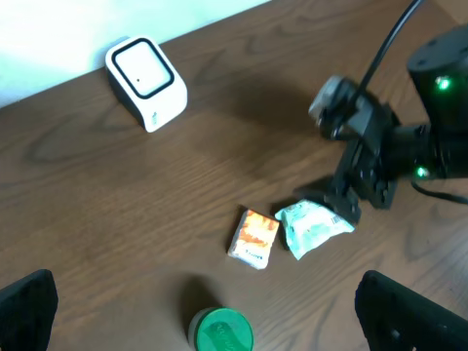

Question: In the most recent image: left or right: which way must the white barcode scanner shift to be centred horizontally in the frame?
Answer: right

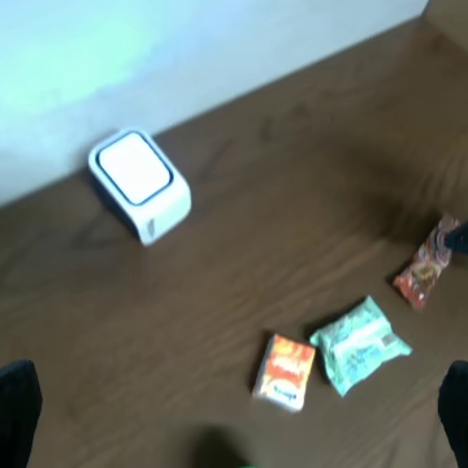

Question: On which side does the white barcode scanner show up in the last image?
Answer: left

